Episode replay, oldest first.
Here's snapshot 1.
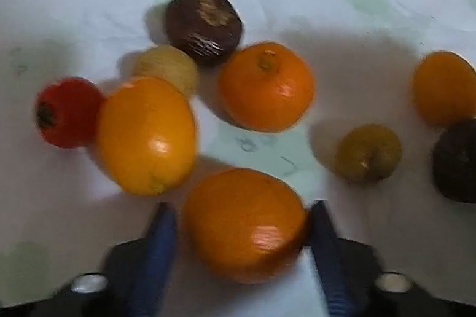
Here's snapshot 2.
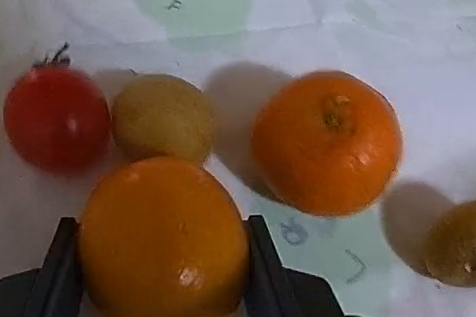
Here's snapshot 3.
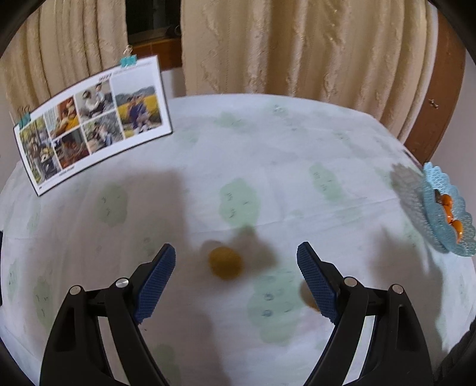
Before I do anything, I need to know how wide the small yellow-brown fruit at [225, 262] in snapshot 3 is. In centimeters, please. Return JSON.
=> {"estimate_cm": 2.9}
